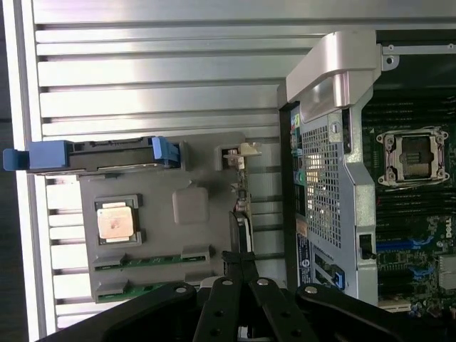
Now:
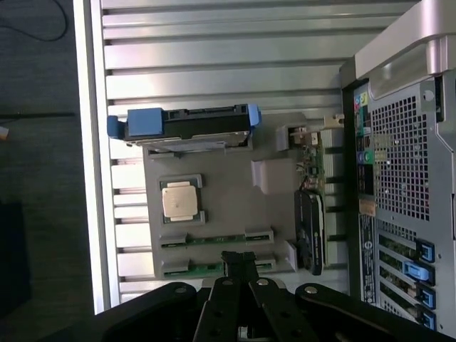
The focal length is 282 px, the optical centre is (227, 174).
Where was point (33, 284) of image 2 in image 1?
out of view
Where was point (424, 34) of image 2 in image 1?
[328, 69]
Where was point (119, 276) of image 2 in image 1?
[55, 299]
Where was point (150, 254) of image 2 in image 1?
[87, 275]
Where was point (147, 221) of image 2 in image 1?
[84, 241]
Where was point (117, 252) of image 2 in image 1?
[53, 274]
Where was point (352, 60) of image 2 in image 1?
[285, 82]
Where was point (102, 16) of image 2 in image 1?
[36, 32]
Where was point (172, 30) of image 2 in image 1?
[109, 48]
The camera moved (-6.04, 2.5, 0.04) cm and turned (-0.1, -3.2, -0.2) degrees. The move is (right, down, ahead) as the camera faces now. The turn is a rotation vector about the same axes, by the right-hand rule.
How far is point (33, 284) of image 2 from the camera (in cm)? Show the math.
Match in image 1: out of view, so can't triangulate
Estimated depth ≈ 123.0 cm
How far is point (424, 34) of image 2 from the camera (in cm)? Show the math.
Match in image 1: (328, 69)
Lens distortion: small
Corrected for the turn = (328, 69) rotated by (0.1, 3.2, 0.2) degrees = (347, 67)
Shift in x = 347 − 424 = -77 px
Pixels from centre = 347 − 227 = 120 px
Depth = (focal length × move right − pixels from centre × move ahead) ÷ shift = (282 × (-6.04) − 120 × 0.04) ÷ (-77) = (-1703.28 − 4.8) ÷ (-77) = -1708.08 ÷ (-77) = 22.2 cm
